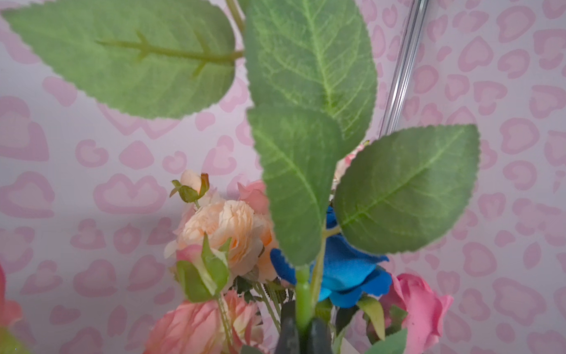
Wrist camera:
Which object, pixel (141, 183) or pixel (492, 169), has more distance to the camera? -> pixel (492, 169)
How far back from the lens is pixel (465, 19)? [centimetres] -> 63.9
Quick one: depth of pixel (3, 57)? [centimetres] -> 35.9
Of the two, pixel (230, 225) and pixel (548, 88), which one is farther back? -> pixel (548, 88)
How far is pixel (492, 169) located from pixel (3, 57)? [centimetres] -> 83.8
